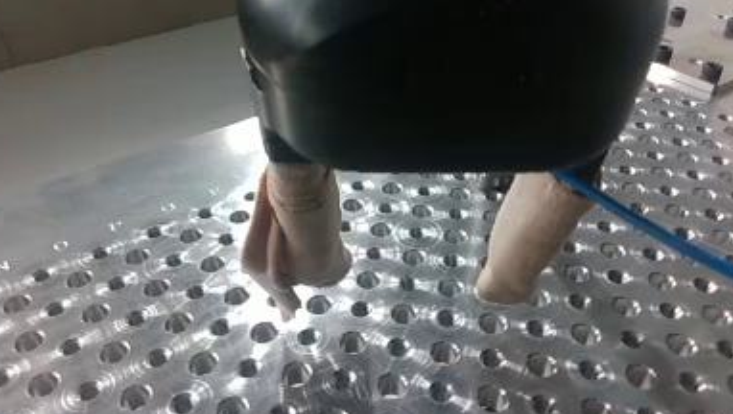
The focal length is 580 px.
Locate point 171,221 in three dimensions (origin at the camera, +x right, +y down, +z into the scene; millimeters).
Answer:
(-76, 6, 231)

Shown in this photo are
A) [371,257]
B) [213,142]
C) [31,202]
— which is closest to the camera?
[371,257]

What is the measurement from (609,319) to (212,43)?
209.5 centimetres

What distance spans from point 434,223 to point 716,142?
0.149 meters

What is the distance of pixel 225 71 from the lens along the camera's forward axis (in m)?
1.888

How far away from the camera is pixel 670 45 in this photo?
1.186ft

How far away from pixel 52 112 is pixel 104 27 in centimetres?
55.9

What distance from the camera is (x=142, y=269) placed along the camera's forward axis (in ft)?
0.685

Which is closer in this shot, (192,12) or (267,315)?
(267,315)

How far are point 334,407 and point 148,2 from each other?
2238 mm

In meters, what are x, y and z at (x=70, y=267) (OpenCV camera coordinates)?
(-0.105, 0.022, 0.210)

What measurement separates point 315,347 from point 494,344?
55 millimetres

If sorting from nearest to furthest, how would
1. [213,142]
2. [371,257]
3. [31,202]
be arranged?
[371,257] → [31,202] → [213,142]

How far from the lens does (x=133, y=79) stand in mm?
1845

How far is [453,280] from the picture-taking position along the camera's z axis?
0.200 m

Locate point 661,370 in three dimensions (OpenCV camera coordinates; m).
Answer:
(0.086, 0.048, 0.166)

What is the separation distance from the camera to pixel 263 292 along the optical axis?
0.649 feet

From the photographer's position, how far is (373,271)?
8.08 inches

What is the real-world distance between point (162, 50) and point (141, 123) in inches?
20.46

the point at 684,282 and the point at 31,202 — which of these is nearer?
the point at 684,282

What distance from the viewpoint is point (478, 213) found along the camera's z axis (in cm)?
23.0

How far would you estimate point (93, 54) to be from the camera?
79.23 inches

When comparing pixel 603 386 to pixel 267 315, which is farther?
pixel 267 315
